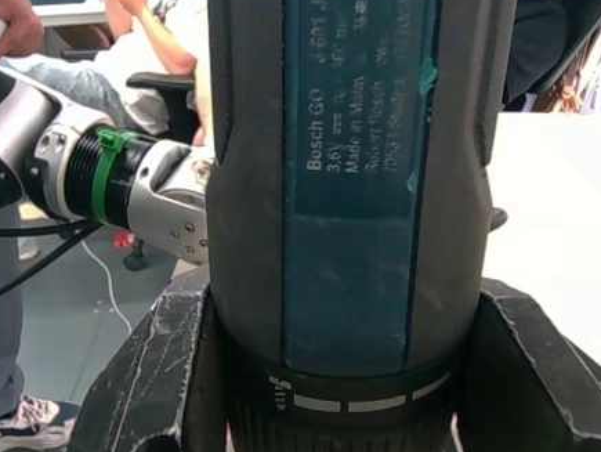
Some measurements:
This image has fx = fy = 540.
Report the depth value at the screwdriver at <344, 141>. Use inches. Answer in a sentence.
The z-distance from the camera to the screwdriver at <344, 141> is 2.4 inches.

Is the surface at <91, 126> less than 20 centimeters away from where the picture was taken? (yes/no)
No

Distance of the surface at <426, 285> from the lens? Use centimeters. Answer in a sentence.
Seen from the camera, the surface at <426, 285> lies at a depth of 6.6 centimeters.

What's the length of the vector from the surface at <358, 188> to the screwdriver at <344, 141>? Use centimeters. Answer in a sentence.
A string stretched from the surface at <358, 188> to the screwdriver at <344, 141> would measure 0.6 centimeters.

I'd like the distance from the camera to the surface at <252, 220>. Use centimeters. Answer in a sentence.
Looking through the camera, the surface at <252, 220> is about 6.6 centimeters away.

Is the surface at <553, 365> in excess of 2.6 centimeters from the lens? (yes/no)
Yes

